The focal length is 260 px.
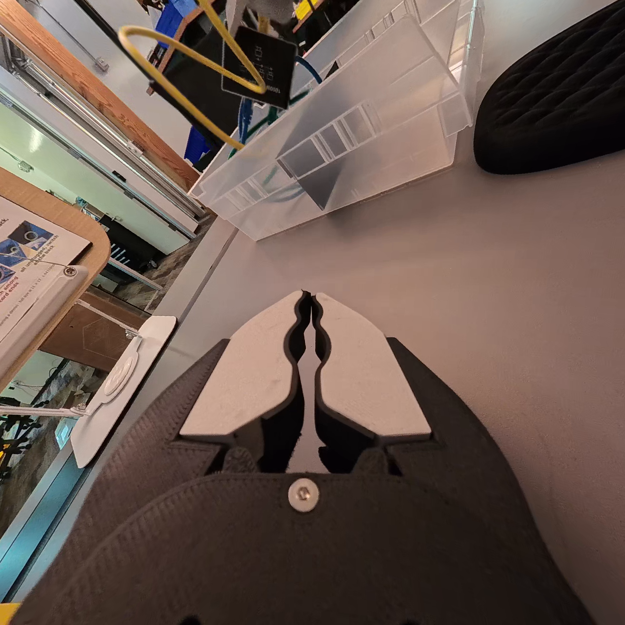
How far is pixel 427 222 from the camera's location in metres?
0.194

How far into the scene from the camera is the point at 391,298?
0.178 metres

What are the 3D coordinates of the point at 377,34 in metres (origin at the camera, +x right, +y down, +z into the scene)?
(0.072, -0.308, 0.290)

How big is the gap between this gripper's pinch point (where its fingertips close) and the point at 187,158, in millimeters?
2637

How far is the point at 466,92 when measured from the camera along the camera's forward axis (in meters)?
0.175

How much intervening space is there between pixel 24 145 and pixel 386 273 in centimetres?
514.6

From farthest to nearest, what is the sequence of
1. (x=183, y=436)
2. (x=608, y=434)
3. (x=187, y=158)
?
1. (x=187, y=158)
2. (x=608, y=434)
3. (x=183, y=436)

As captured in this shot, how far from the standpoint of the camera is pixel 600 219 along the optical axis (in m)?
0.126

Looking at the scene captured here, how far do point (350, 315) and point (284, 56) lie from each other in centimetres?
33.4

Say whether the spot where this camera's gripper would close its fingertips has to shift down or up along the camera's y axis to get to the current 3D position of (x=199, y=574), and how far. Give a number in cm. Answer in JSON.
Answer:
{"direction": "down", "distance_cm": 5.0}

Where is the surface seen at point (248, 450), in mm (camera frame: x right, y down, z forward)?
(-16, 34, 65)

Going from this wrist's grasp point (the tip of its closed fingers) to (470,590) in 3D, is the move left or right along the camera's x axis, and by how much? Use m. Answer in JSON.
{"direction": "right", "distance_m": 0.024}

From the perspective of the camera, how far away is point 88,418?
16.42 inches

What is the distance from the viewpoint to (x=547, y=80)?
167mm

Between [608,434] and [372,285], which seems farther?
[372,285]

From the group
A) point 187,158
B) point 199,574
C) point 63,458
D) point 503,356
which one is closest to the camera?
point 199,574

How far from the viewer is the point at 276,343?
0.303ft

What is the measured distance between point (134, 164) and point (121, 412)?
4.901 meters

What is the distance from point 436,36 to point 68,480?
2.217 feet

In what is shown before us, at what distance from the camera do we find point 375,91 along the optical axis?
0.174 metres

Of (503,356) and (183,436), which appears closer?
(183,436)

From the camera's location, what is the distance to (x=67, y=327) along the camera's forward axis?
2078 mm

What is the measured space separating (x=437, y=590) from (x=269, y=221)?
344mm

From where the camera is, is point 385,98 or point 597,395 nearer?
point 597,395

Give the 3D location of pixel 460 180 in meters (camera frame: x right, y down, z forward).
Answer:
(0.111, -0.099, 0.197)

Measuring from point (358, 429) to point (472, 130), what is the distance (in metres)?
0.266

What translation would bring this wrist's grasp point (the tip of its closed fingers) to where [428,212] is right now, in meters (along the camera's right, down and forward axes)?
(0.089, -0.068, 0.056)
